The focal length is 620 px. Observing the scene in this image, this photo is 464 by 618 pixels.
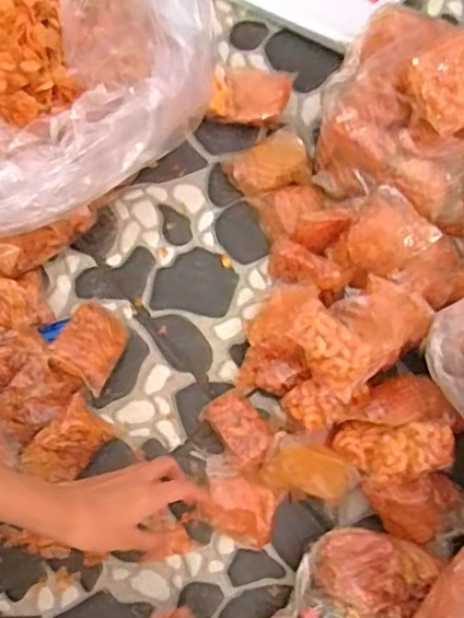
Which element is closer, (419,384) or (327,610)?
(327,610)

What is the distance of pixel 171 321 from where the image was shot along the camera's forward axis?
1.934 feet

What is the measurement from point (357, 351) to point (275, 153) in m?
0.216

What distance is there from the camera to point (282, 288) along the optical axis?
0.579 metres

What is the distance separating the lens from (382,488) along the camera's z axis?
1.722 feet

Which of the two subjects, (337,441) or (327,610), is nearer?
(327,610)

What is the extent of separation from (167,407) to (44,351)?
0.124 meters

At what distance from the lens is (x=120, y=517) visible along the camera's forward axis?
17.02 inches

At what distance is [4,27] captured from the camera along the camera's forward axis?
1.795ft

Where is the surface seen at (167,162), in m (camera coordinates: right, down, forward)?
(-0.067, -0.137, 0.627)

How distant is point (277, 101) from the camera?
2.108 ft

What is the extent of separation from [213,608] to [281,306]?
26.9 centimetres

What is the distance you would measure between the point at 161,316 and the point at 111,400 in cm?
9.4

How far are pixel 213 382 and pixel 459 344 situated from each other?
0.202 metres

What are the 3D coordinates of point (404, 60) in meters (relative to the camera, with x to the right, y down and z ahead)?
(0.131, -0.192, 0.565)

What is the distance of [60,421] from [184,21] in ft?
1.072

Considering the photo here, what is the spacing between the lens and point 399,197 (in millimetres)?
566

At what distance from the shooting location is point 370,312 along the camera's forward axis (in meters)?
0.530

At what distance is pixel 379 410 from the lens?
20.34 inches

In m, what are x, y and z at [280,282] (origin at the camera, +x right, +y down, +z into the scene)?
(0.040, -0.019, 0.590)
